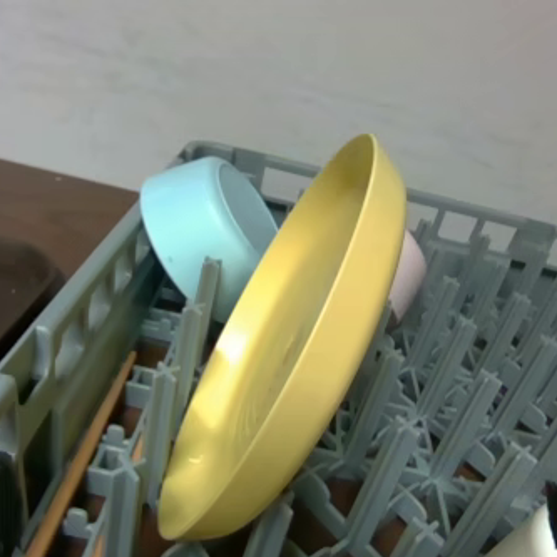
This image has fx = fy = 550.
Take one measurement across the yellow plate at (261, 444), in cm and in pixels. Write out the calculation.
True size ≈ 14.1 cm
Edge pixels: (191, 537), (389, 161)
Apparent size = √((389 - 191)² + (537 - 161)²) = 425 px
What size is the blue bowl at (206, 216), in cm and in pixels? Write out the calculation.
True size ≈ 8.8 cm
Edge pixels: (171, 169), (245, 281)
Apparent size = √((245 - 171)² + (281 - 169)²) = 134 px
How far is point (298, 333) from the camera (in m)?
0.29
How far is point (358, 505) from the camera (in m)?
0.26
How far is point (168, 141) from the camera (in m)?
0.57
